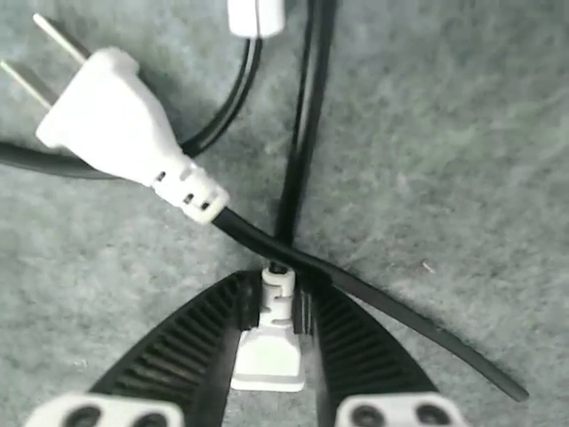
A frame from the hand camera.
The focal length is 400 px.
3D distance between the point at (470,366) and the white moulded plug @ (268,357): 7.1 centimetres
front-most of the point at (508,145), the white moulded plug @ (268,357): the point at (508,145)
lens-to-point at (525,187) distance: 10.3 centimetres
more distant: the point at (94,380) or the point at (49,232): the point at (94,380)
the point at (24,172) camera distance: 10.0 centimetres
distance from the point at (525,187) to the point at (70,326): 13.8 centimetres
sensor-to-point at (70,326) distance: 12.6 centimetres
